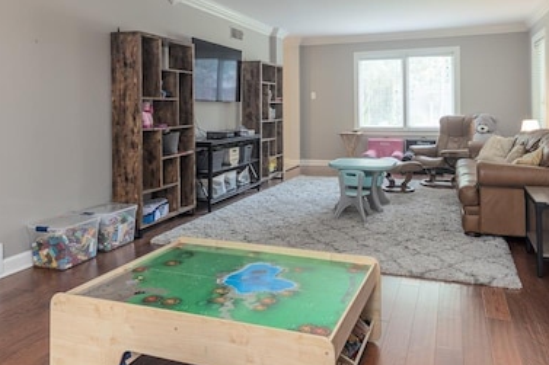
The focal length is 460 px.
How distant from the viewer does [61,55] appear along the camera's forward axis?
3638 millimetres

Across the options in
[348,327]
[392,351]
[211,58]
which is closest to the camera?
[348,327]

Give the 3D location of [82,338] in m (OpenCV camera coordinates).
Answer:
(-0.70, 0.57, 1.77)

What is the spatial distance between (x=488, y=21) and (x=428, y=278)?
18.1 feet

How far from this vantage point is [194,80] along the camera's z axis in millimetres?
5149

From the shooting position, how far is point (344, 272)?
206 centimetres

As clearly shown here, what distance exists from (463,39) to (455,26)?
0.33m

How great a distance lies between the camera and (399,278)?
3.01 metres

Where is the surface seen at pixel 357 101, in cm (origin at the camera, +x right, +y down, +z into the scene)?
(155, -152, 838)

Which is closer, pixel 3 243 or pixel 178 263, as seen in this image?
pixel 178 263

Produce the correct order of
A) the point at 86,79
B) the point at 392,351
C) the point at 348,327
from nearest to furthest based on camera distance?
the point at 348,327 < the point at 392,351 < the point at 86,79

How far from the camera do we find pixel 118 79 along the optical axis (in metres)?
4.12

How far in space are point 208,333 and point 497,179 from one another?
2867 mm

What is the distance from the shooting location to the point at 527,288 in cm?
277

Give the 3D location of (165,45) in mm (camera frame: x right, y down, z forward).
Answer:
(-1089, -1379, 4598)

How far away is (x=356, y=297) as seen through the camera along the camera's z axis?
5.81ft

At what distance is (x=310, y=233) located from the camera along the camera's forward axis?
4.04m

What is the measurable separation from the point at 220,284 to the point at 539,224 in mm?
2153

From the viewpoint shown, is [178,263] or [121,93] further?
[121,93]

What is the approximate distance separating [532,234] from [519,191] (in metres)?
0.40

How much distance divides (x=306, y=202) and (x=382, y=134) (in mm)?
3512

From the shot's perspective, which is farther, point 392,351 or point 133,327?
point 392,351

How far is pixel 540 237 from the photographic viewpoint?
292 centimetres
